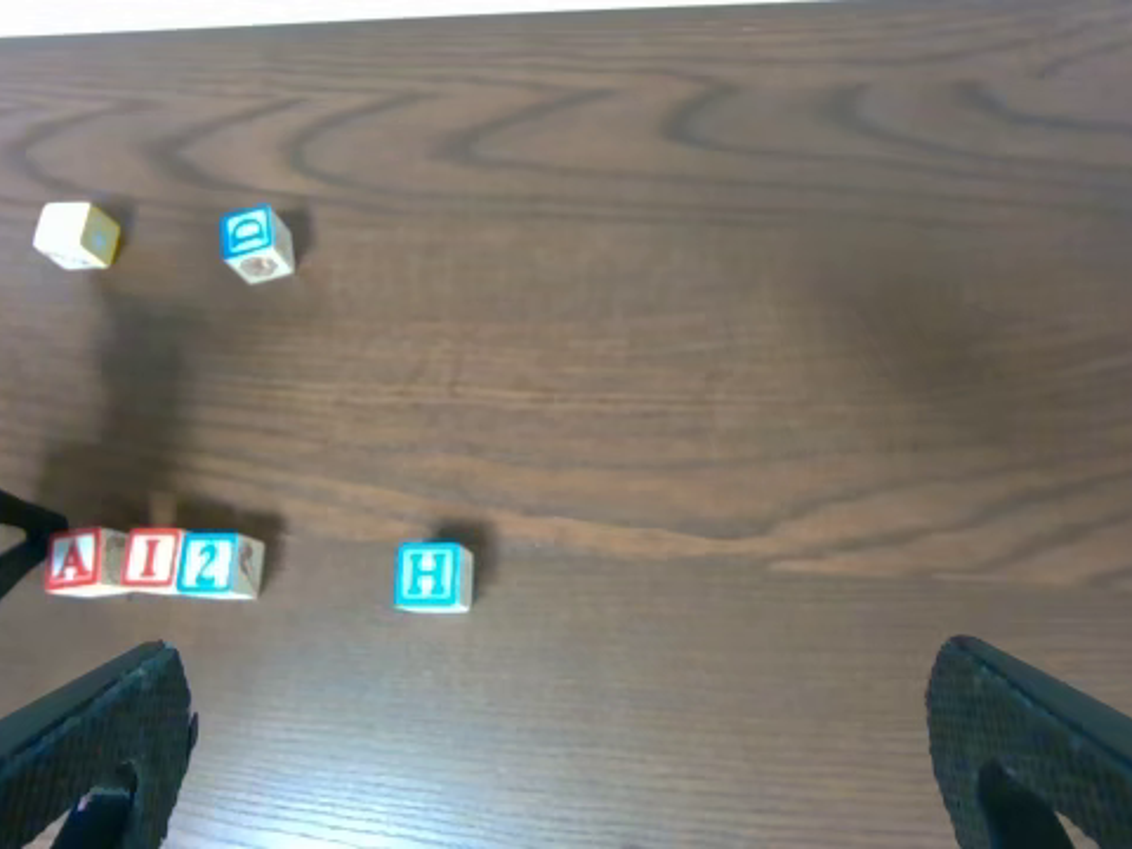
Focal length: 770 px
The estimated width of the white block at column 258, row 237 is 0.04 metres.
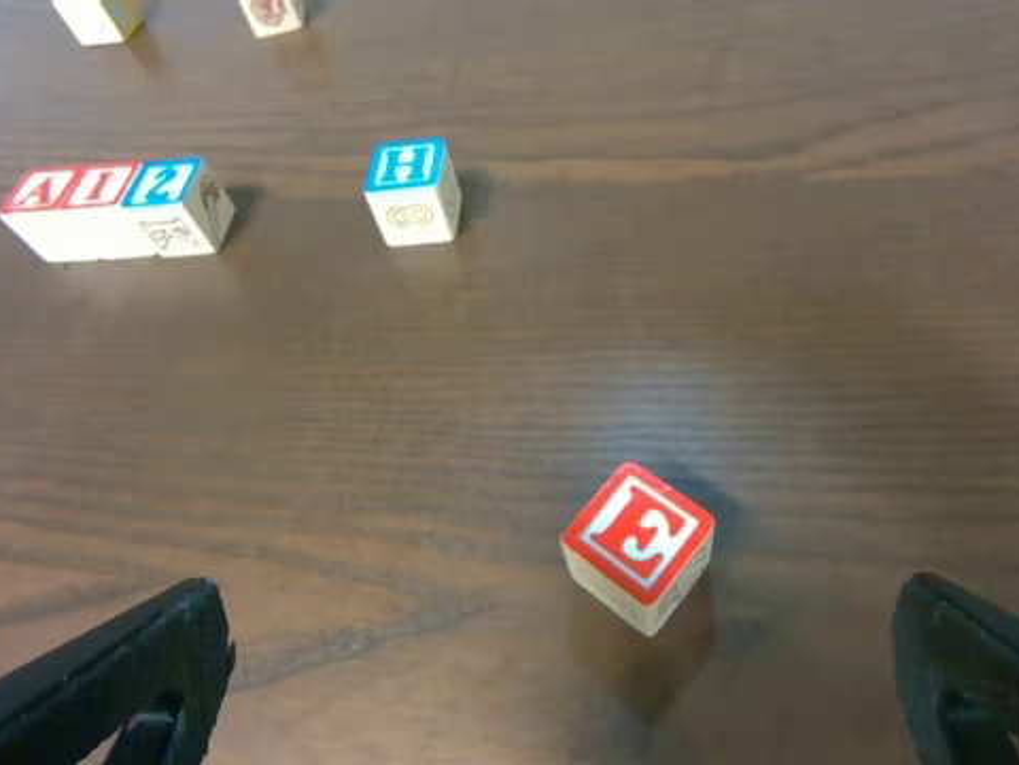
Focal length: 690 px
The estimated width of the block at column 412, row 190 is 0.04 metres.
